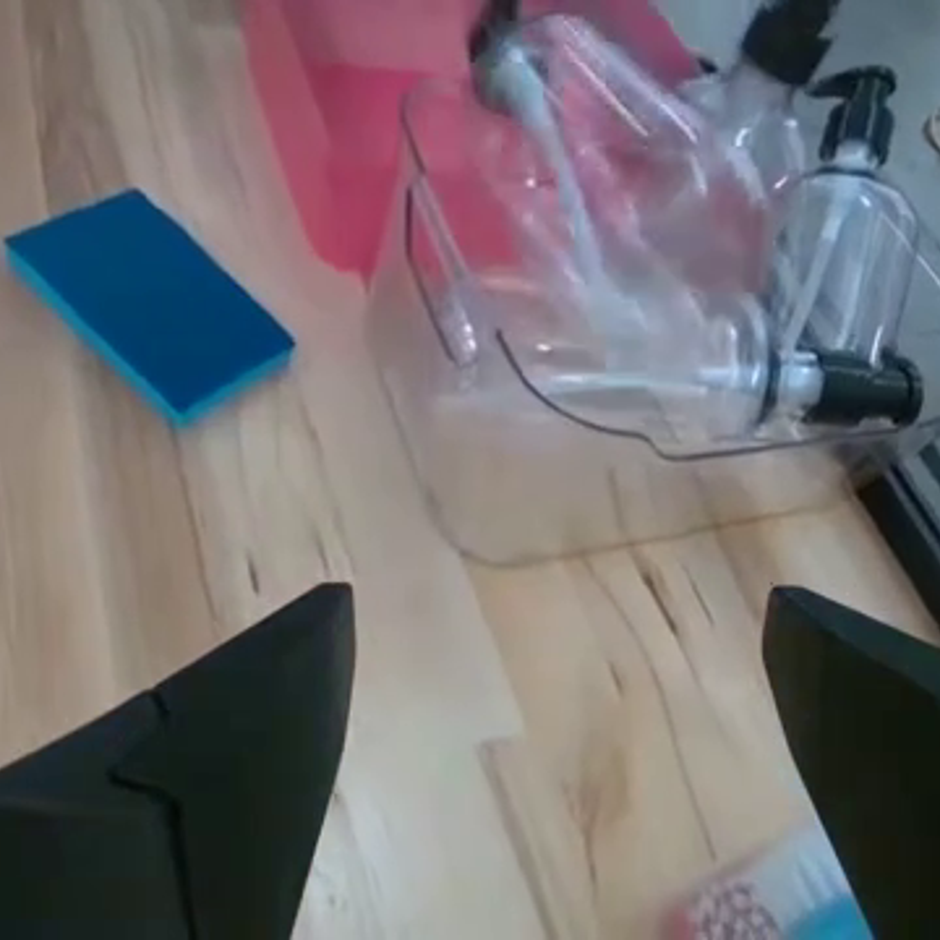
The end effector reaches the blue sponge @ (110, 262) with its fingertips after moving 0.163 metres left, 0.017 metres up and 0.258 metres forward.
